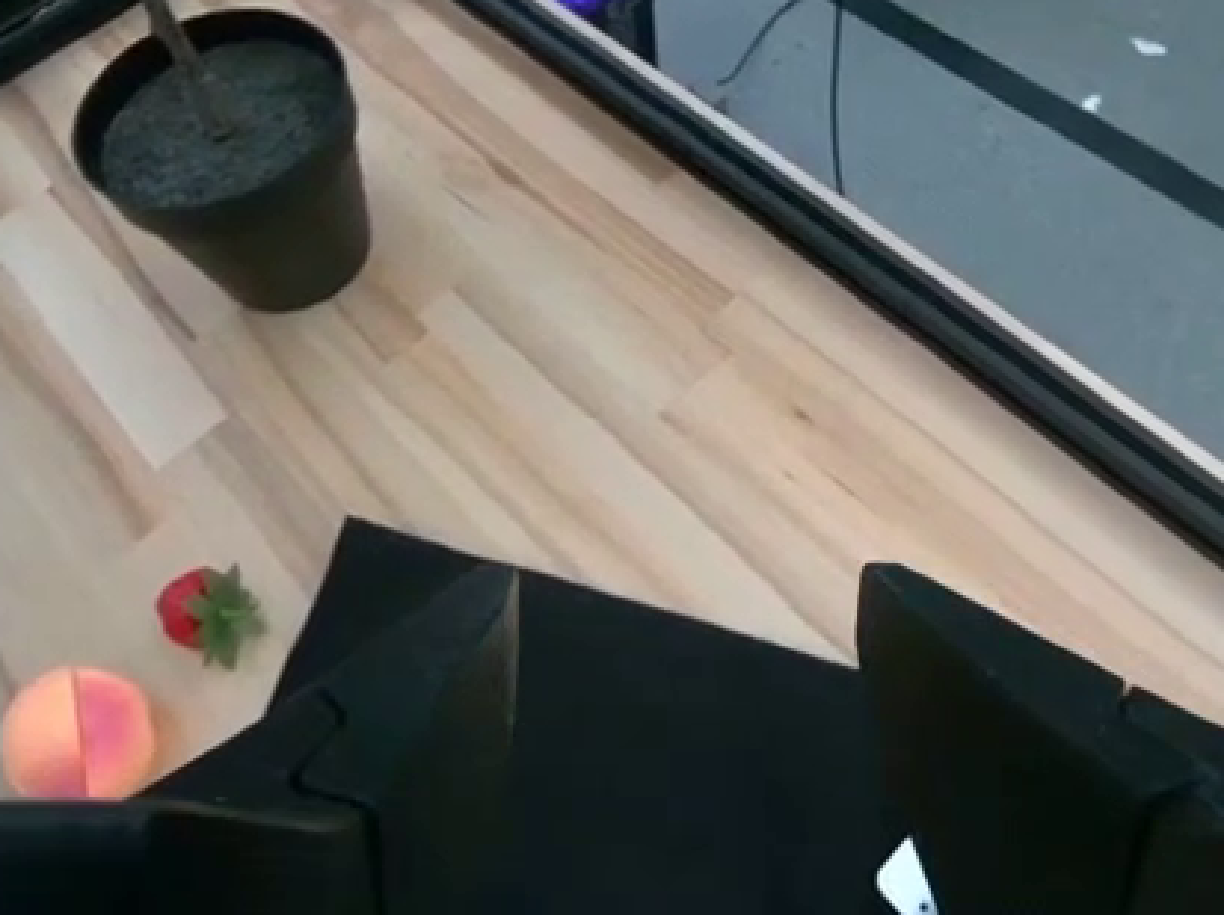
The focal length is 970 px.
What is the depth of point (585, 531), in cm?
41.0
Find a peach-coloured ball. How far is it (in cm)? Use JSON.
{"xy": [75, 726], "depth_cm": 34.2}
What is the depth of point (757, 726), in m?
0.363
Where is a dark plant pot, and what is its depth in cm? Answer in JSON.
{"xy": [274, 238], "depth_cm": 42.0}
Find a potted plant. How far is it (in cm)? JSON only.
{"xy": [214, 122], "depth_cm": 42.3}
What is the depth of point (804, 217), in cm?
46.5
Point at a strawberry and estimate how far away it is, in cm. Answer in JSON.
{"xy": [208, 617], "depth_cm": 37.8}
